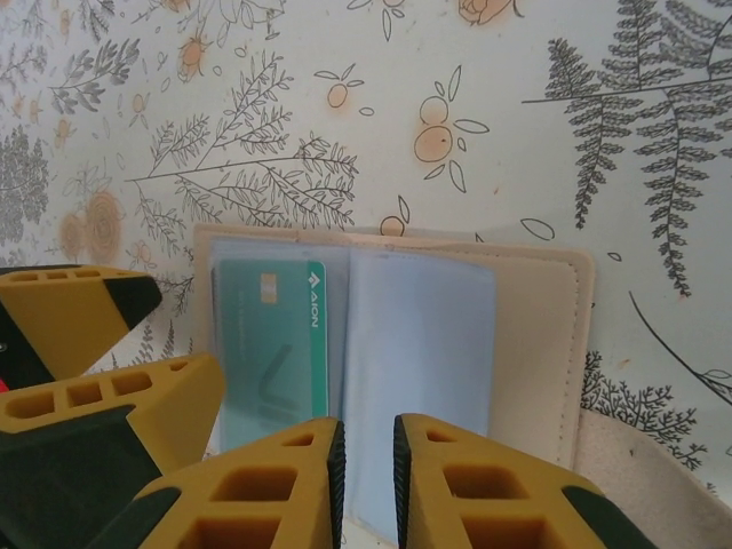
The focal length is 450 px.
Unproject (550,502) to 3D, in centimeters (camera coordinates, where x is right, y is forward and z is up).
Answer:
(2.4, 5.9, -3.0)

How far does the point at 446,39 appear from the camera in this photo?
13.4cm

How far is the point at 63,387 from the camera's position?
0.402ft

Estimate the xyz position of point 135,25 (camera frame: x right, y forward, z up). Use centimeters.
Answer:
(-11.9, 22.9, 12.7)

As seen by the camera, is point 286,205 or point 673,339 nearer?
point 673,339

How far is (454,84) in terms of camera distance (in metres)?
0.134

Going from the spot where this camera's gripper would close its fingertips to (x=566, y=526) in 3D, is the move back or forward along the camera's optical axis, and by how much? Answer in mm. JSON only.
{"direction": "back", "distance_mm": 39}

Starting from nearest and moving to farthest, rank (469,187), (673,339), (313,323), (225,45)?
(673,339) < (469,187) < (313,323) < (225,45)

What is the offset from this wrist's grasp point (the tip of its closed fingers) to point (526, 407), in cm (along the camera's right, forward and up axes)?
(4.5, 3.4, -0.4)

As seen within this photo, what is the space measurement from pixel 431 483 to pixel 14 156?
1.312 ft

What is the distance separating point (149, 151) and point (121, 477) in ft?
0.548

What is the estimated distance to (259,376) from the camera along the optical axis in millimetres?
174

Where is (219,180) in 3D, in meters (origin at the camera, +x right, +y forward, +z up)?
(-0.065, 0.199, 0.041)

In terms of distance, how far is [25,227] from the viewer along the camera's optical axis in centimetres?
32.9

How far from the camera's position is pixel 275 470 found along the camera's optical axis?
71 mm

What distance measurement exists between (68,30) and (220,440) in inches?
10.29

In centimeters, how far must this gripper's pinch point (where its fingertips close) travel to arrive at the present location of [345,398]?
6.8

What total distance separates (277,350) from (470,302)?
75 mm

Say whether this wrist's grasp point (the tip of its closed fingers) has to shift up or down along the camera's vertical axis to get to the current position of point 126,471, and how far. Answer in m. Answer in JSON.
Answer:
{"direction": "down", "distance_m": 0.018}

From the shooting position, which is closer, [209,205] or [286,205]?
[286,205]

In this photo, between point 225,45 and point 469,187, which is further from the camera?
point 225,45

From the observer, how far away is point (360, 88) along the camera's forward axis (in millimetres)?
153

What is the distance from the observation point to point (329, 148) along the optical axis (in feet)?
0.532

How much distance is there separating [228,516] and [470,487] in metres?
0.038

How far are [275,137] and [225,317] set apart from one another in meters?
0.075

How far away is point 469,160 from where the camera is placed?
13.2 cm

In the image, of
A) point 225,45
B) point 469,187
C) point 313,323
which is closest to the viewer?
point 469,187
